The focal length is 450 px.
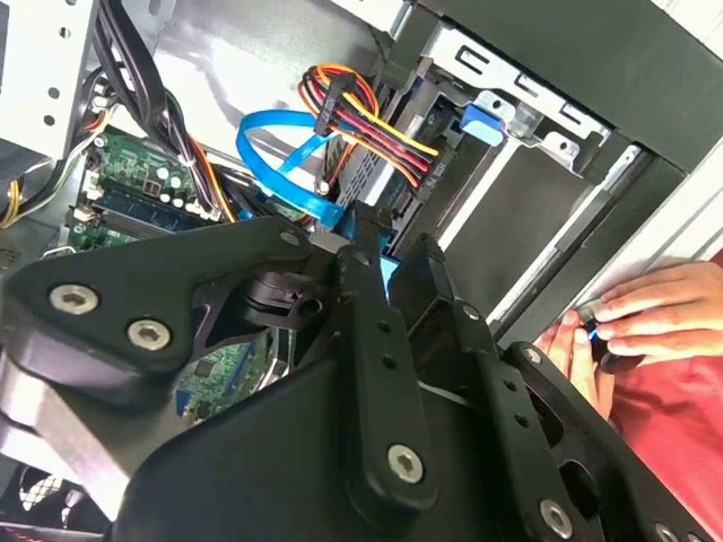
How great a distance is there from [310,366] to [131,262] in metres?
0.036

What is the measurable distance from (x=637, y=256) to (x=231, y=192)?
1.246ft

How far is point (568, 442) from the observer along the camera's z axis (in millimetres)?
99

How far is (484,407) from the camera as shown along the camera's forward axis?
0.282 feet

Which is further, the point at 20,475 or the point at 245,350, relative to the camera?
the point at 245,350

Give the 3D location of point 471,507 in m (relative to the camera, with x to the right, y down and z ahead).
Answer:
(0.017, 0.037, 0.069)

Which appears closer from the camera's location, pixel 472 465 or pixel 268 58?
pixel 472 465

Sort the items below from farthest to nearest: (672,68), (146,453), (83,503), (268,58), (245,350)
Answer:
(245,350)
(83,503)
(268,58)
(672,68)
(146,453)

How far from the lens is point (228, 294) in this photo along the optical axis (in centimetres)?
9.4

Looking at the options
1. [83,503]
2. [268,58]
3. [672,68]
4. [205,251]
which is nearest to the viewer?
[205,251]

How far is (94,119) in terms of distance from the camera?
0.270 m

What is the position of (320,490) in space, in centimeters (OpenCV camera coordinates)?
(-0.5, 3.1, 6.1)

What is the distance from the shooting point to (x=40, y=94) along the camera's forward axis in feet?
0.485

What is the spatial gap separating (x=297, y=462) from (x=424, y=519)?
0.065ft

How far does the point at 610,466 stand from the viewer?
0.089 m

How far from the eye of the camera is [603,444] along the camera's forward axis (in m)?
0.093

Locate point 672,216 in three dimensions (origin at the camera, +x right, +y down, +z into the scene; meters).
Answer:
(0.287, -0.048, 0.405)

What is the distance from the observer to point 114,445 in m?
0.062

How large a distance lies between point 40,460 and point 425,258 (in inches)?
4.25

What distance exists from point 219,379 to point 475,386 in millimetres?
380

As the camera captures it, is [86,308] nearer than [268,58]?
Yes

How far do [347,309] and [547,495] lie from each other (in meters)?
0.049

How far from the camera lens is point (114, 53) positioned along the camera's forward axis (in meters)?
0.188
